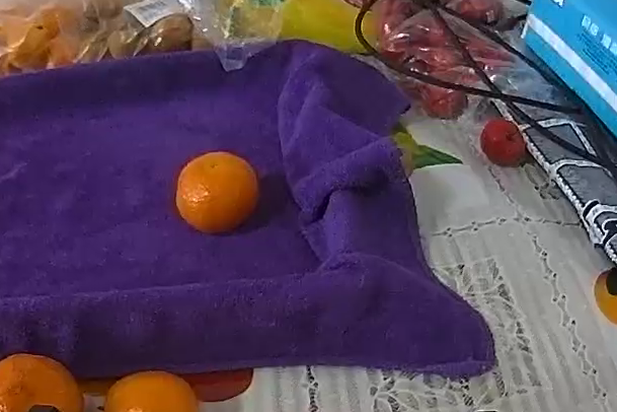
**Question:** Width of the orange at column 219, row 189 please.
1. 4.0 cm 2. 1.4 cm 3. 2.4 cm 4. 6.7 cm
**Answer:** 1

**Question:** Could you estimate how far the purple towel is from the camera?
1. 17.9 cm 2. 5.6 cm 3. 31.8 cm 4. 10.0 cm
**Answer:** 3

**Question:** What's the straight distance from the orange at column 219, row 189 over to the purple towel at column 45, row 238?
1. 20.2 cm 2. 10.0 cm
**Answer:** 2

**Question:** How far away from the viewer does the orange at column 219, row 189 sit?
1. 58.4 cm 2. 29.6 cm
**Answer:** 2

